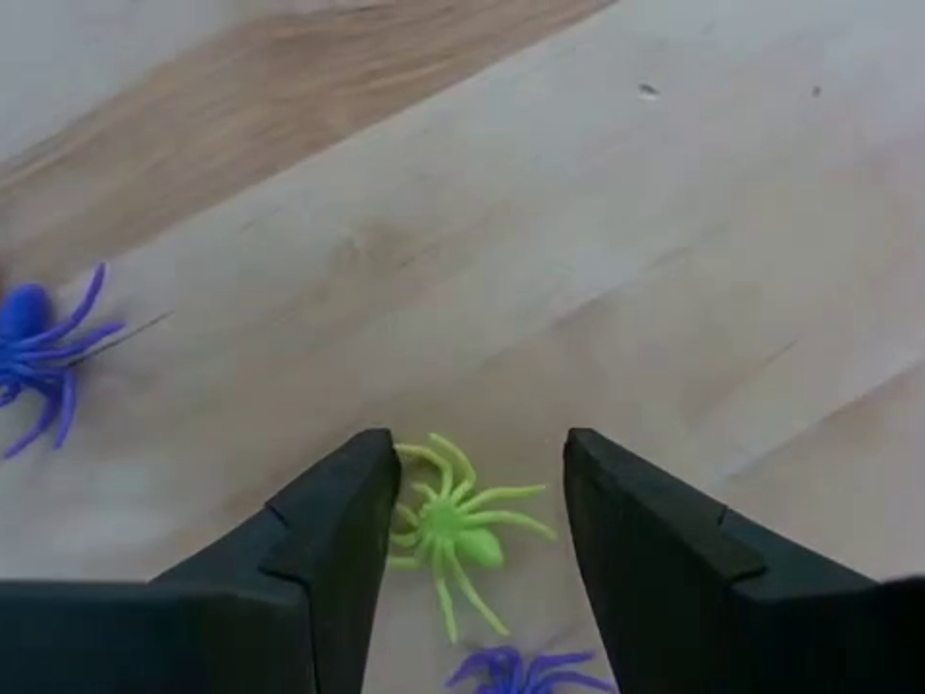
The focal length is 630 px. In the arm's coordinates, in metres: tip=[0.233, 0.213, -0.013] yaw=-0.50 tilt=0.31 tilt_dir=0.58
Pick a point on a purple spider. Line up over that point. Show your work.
Purple spider: at (12, 355)
Going straight down, the gripper lands at: (483, 460)
Offset right in the picture ≈ -0.072 m
Offset up in the picture ≈ 0.020 m
Picture right, in the arm's axes = (cos(yaw), sin(yaw)) = (cos(-0.50), sin(-0.50)) = (0.878, -0.479)
Picture up, in the arm's axes = (-sin(yaw), cos(yaw)) = (0.479, 0.878)
Move = offset right × picture right + offset up × picture up = -0.072 × (0.878, -0.479) + 0.020 × (0.479, 0.878) = (-0.054, 0.052) m
Goal = tip + move = (0.233, 0.213) + (-0.054, 0.052) = (0.179, 0.265) m
Distance to move = √((-0.054)² + 0.052²) = 0.075 m
Lined up before the move (within 0.02 m)? 0.075 ≥ 0.02, so no
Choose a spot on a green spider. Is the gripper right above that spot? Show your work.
Green spider: at (449, 533)
Going straight down, the gripper lands at: (483, 460)
Offset right in the picture ≈ -0.006 m
Offset up in the picture ≈ -0.011 m
Picture right, in the arm's axes = (cos(yaw), sin(yaw)) = (cos(-0.50), sin(-0.50)) = (0.878, -0.479)
Picture up, in the arm's axes = (-sin(yaw), cos(yaw)) = (0.479, 0.878)
Move = offset right × picture right + offset up × picture up = -0.006 × (0.878, -0.479) + (-0.011) × (0.479, 0.878) = (-0.011, -0.007) m
Goal = tip + move = (0.233, 0.213) + (-0.011, -0.007) = (0.222, 0.206) m
Distance to move = √((-0.011)² + (-0.007)²) = 0.013 m
Lined up (within 0.02 m)? 0.013 < 0.02, so yes
